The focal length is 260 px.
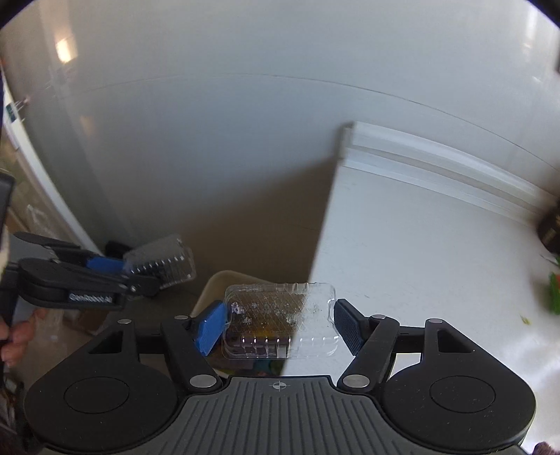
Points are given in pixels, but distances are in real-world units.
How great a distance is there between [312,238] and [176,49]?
0.438 m

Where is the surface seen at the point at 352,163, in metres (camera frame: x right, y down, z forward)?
(0.100, -0.109, 0.350)

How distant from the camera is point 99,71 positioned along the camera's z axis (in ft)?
1.113

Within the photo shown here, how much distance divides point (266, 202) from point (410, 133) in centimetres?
28.6

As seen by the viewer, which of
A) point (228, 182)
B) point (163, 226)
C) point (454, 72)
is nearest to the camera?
point (454, 72)

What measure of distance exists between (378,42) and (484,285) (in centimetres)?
31.3

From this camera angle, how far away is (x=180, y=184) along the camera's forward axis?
0.520 m

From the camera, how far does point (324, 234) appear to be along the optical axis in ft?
0.894

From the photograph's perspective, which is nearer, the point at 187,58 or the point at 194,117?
the point at 187,58

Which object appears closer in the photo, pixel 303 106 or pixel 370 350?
pixel 370 350

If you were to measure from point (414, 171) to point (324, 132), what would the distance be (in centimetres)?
14.0

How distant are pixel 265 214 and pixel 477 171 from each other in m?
0.391

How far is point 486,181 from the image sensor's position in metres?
0.297

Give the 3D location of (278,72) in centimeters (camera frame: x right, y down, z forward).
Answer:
(-0.6, -22.4, 29.7)

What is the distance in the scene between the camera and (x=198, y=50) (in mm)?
293

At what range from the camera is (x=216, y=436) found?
39 mm

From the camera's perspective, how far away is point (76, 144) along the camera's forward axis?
51.1 cm

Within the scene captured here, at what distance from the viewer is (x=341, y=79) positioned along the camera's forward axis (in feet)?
0.925

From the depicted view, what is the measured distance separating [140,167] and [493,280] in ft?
2.218

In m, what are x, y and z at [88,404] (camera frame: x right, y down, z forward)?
(-0.044, 0.037, 0.038)

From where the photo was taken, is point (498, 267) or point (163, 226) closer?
point (498, 267)

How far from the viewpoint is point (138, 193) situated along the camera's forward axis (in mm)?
589

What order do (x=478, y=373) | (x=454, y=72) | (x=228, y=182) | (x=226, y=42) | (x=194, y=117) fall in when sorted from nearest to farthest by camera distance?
1. (x=478, y=373)
2. (x=454, y=72)
3. (x=226, y=42)
4. (x=194, y=117)
5. (x=228, y=182)
